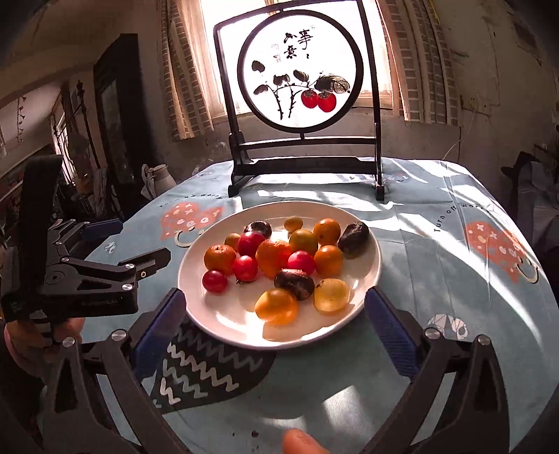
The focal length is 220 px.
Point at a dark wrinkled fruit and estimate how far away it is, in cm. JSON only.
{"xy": [296, 281], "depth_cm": 20.6}
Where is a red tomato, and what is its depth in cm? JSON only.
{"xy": [214, 281], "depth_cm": 24.5}
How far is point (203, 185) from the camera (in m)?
0.60
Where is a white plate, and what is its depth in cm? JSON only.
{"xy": [226, 316], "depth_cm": 22.3}
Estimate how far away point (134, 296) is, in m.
0.11
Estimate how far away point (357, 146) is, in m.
0.93
